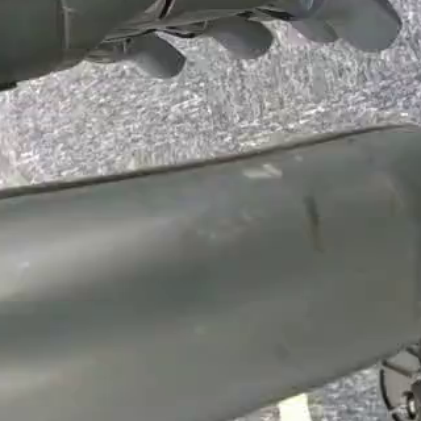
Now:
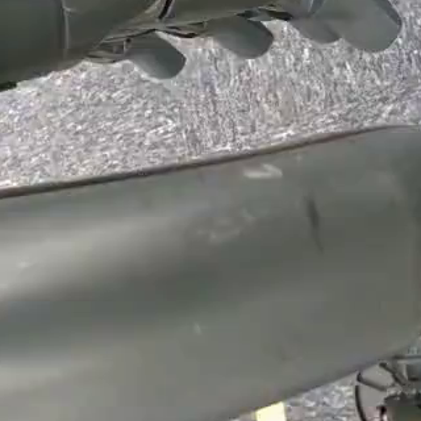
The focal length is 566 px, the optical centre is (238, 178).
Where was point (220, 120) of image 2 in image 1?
[247, 95]
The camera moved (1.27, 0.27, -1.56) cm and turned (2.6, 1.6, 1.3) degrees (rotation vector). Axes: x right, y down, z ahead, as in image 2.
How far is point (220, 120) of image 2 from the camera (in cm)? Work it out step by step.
In image 1: (247, 95)
Lens distortion: small
Corrected for the turn = (247, 95) rotated by (-2.6, -1.6, -1.3) degrees = (230, 121)
Disparity in x = 230 - 220 = 10 px
Pixels from centre = 230 - 238 = -8 px
Depth = (focal length * move right - pixels from centre * move ahead) / disparity = (566 * 1.27 - (-8) * (-1.56)) / 10 = (718.82 - 12.48) / 10 = 706.34 / 10 = 70.6 cm
